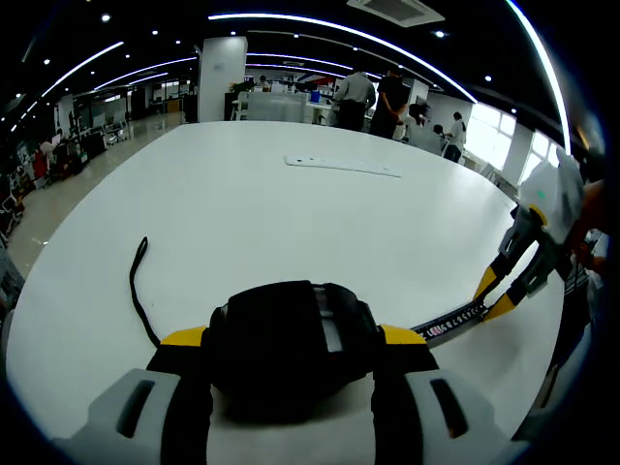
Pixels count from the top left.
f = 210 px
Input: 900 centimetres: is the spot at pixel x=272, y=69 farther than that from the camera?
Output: No
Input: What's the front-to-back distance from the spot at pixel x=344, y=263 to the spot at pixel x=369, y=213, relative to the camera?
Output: 8.8 centimetres
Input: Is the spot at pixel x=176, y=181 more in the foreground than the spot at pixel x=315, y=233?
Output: No
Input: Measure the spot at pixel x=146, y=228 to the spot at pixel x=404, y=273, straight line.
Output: 31.5 centimetres
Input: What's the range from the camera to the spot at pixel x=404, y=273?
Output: 20.7 centimetres
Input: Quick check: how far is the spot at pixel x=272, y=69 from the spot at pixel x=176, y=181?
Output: 712.2 centimetres
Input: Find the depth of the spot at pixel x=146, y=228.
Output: 20.4 centimetres
